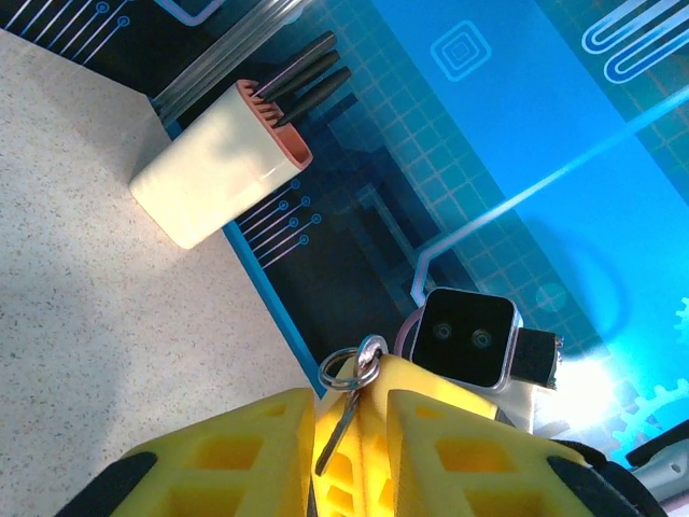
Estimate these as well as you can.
What distance separates the slim key located at (339,430) from the camera? Roughly is fine.
Answer:
Somewhere near 10 cm.
I'd like the distance from the camera to the spot at pixel (435,127). Roughly is fine.
Answer:
Looks like 67 cm.
Please report the distance between the lens and the spot at pixel (22,279). Roughly is fine.
Answer:
Estimated at 35 cm.
Depth reading at the spot at pixel (459,376)? Roughly is fine.
Answer:
Approximately 18 cm.
